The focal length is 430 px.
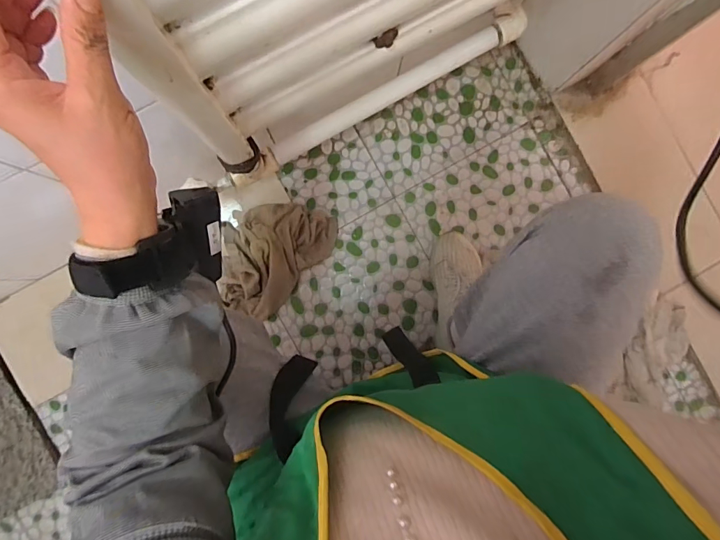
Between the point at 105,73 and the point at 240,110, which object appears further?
the point at 240,110

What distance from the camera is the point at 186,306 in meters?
0.280

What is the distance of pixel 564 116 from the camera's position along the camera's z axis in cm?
81.6

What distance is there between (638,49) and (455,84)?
11.53 inches

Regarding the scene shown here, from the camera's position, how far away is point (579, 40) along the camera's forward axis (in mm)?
738

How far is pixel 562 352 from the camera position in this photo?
438 millimetres

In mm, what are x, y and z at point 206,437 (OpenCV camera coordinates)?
(-115, 125, 322)

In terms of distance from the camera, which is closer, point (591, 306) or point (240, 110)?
point (591, 306)

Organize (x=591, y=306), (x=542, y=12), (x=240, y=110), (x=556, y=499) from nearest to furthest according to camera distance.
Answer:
(x=556, y=499) → (x=591, y=306) → (x=240, y=110) → (x=542, y=12)

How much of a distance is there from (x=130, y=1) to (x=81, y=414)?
257 millimetres

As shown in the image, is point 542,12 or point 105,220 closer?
point 105,220

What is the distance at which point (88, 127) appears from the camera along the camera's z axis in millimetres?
225

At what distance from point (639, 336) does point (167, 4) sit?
34.15 inches

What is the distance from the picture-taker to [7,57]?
0.694 feet

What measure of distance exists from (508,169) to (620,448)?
2.247ft

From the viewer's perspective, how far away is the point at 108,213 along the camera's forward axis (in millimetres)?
246

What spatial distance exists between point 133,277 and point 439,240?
2.001 ft

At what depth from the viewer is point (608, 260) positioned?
15.45 inches

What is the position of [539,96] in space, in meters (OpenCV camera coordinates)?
(0.341, -0.329, 0.821)

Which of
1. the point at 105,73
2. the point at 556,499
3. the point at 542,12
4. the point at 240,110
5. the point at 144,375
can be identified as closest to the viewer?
the point at 556,499

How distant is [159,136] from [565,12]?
0.698 m

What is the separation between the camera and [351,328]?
81.4 centimetres

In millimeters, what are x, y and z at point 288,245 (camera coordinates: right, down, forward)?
(-130, -44, 785)
